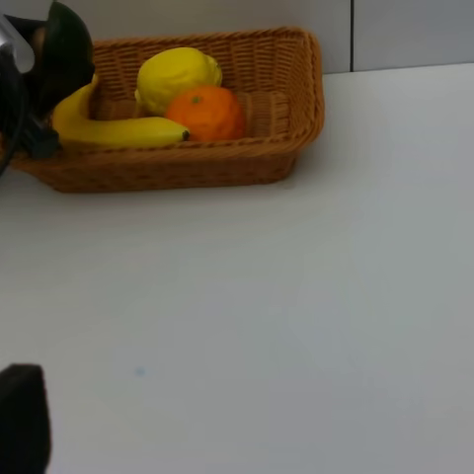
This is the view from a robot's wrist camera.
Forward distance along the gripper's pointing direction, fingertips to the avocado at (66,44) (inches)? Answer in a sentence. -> Depth-wise, along the approach, the avocado at (66,44) lies in front of the fingers by 14.6 in.
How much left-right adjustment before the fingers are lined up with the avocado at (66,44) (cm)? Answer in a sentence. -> The lateral offset of the avocado at (66,44) from the gripper fingertips is 15.3 cm left.
